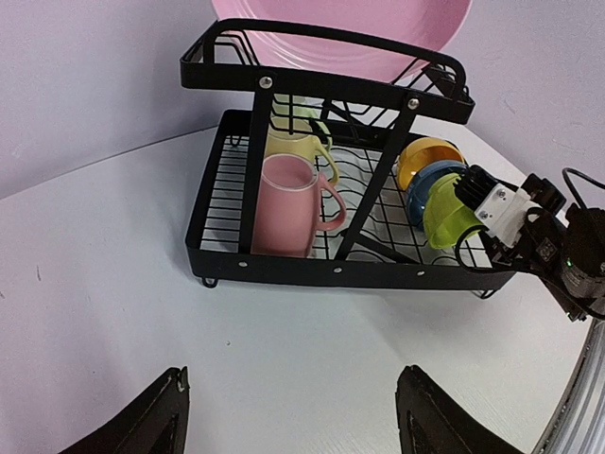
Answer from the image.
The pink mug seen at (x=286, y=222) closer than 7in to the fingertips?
no
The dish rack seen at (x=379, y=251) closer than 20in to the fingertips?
yes
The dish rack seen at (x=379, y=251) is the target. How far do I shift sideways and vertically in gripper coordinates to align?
3.3in right and 2.8in down
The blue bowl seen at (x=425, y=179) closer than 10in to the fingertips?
no
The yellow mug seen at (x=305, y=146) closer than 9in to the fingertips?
no
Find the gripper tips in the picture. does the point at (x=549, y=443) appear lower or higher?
lower
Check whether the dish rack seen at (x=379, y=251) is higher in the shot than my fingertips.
yes
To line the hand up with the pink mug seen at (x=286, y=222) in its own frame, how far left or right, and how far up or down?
0.3in left and 1.7in down
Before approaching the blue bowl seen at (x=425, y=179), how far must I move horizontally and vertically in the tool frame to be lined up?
6.8in right and 1.2in down
